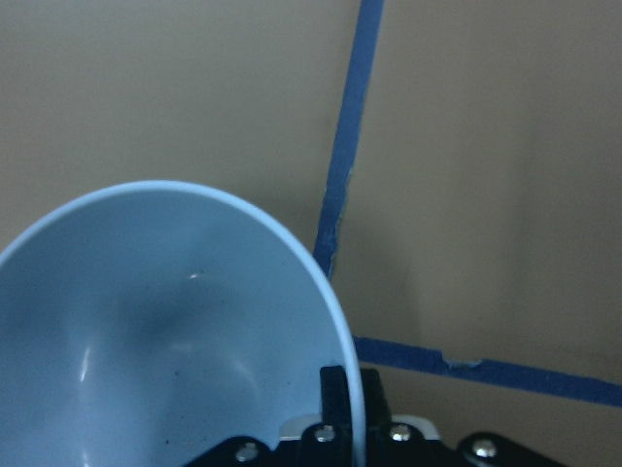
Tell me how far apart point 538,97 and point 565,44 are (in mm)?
24

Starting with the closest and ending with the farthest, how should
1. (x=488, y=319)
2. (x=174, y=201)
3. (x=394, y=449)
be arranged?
(x=394, y=449) < (x=174, y=201) < (x=488, y=319)

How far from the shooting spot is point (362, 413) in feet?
0.400

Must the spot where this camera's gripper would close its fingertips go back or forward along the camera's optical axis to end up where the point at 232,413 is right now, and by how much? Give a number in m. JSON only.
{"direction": "forward", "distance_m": 0.023}

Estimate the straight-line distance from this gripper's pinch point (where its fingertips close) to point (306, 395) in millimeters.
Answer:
18

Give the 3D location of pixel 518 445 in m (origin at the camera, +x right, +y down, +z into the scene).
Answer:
(0.049, 0.051, 0.108)

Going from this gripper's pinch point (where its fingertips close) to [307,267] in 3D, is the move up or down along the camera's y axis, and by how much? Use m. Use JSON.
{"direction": "up", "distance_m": 0.048}

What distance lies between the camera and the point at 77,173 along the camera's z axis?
187 millimetres

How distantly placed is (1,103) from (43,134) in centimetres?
2.1

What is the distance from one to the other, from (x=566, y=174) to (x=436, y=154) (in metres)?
0.052

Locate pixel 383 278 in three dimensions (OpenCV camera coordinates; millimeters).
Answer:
(27, 18, 180)

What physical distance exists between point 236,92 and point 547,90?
5.00 inches

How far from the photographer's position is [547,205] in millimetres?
180

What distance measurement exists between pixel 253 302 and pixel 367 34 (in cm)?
11.9

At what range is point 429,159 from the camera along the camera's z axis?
0.182m

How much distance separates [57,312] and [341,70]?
144 mm

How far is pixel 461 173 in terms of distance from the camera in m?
0.181

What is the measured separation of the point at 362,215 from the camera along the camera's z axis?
0.182 metres

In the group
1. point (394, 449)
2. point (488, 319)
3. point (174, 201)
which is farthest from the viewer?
point (488, 319)

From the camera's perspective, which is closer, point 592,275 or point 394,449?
point 394,449

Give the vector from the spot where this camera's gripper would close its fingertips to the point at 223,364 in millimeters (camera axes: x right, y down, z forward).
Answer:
(-50, -5, 24)

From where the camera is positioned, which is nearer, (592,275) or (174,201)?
(174,201)

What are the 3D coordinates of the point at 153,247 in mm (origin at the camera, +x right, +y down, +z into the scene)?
(-60, 5, 166)

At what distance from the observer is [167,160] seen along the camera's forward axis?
0.186 meters

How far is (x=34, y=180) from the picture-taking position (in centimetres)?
18.5

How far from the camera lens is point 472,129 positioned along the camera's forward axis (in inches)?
7.17

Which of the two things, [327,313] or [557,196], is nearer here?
[327,313]
